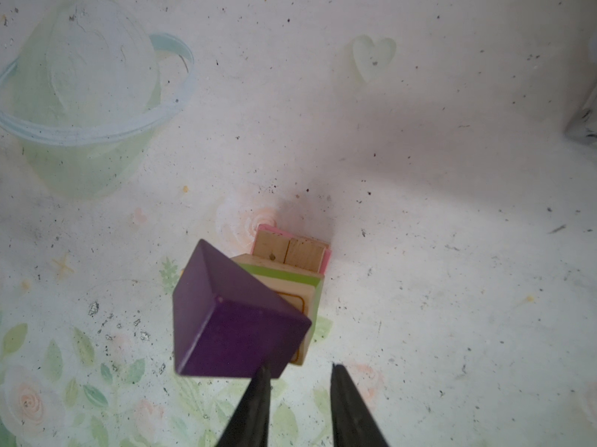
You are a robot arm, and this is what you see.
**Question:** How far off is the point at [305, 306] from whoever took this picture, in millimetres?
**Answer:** The depth is 101 millimetres.

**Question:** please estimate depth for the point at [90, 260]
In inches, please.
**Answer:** Close to 10.8 inches.

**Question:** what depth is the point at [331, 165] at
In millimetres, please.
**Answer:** Maybe 214 millimetres.

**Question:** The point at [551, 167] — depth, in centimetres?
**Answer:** I'd say 17.8 centimetres.

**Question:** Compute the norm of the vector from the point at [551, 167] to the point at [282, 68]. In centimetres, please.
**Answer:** 21.6 centimetres

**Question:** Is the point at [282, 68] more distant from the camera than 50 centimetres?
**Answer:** nope

